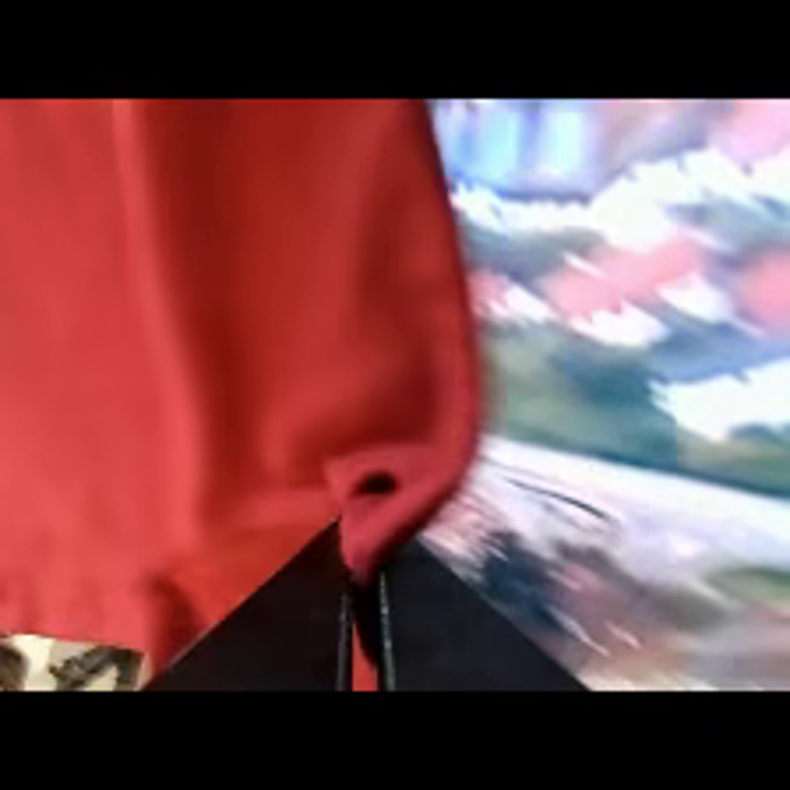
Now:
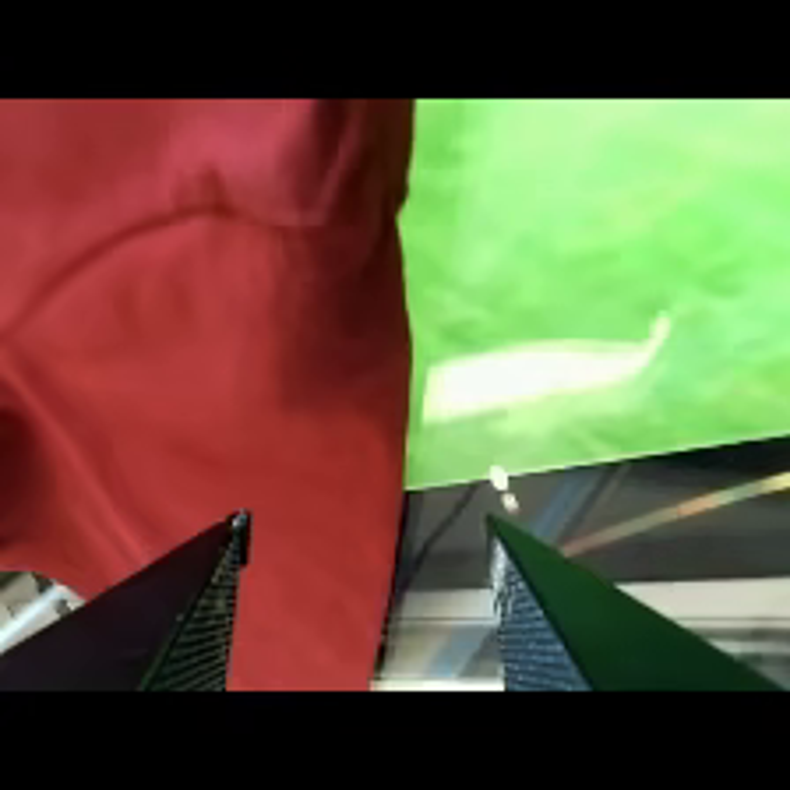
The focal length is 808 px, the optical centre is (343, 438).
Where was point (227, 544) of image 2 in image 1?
on the gripper
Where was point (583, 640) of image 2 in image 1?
on the gripper
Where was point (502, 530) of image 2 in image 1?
on the gripper
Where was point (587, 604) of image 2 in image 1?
on the gripper
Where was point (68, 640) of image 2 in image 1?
on the gripper
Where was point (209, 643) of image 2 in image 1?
on the gripper
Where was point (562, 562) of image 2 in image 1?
on the gripper
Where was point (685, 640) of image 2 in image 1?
on the gripper
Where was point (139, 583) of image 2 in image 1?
on the gripper
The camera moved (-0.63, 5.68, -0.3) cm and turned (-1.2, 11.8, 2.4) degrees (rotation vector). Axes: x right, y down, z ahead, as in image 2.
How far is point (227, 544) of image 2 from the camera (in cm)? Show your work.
Match in image 1: it moves with the camera, so can't triangulate
Depth by eye ≈ 14.8 cm
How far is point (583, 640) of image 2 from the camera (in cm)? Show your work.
Match in image 1: it moves with the camera, so can't triangulate
Depth by eye ≈ 11.4 cm
